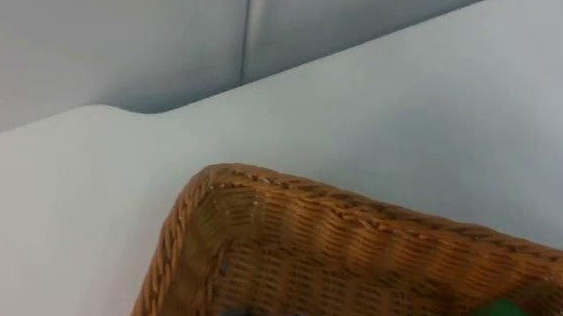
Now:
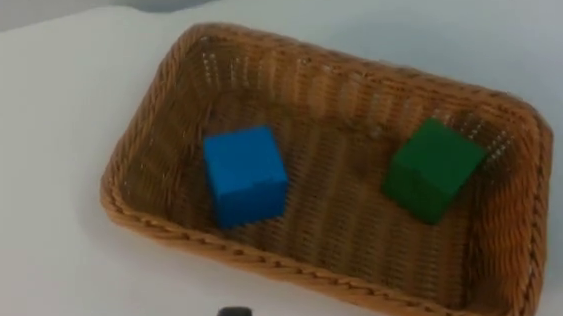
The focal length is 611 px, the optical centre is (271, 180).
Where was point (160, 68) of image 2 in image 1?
[162, 237]
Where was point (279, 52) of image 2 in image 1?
[309, 202]
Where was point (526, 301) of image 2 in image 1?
out of view
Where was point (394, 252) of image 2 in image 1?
out of view
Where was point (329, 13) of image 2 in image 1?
[357, 106]
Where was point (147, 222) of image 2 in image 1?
out of view
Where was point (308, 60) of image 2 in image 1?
[345, 213]
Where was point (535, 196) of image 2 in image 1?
out of view
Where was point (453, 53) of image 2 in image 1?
[505, 159]
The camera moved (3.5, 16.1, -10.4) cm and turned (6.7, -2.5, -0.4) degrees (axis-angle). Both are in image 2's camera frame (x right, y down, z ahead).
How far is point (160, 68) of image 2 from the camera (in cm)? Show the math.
Same point in image 1: (162, 237)
Lens distortion: small
Corrected for the turn = (162, 237) rotated by (-6.7, 2.5, 0.4) degrees = (187, 309)
Disparity in y = 309 - 68 = 241 px
Pixels from centre = 309 - 180 = 129 px
Depth = (focal length · move down - pixels from centre · move ahead) / disparity = (611 · 16.1 - 129 · (-10.4)) / 241 = (9837.1 - (-1341.6)) / 241 = 11178.7 / 241 = 46.4 cm
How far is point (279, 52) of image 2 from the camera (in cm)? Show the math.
Same point in image 1: (309, 202)
Lens distortion: small
Corrected for the turn = (309, 202) rotated by (-6.7, 2.5, 0.4) degrees = (336, 275)
Disparity in y = 275 - 52 = 223 px
Pixels from centre = 275 - 180 = 95 px
Depth = (focal length · move down - pixels from centre · move ahead) / disparity = (611 · 16.1 - 95 · (-10.4)) / 223 = (9837.1 - (-988)) / 223 = 10825.1 / 223 = 48.5 cm
